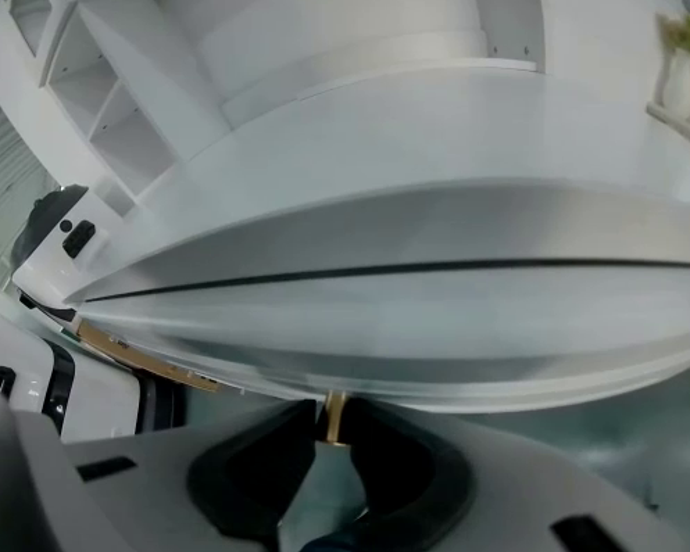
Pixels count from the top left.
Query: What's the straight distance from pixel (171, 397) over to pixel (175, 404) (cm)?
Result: 4.4
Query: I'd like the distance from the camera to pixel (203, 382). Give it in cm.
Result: 73.9
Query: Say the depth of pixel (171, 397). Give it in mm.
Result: 781
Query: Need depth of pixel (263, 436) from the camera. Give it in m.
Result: 0.056
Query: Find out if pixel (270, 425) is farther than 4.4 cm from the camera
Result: yes
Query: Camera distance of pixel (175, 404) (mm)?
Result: 781
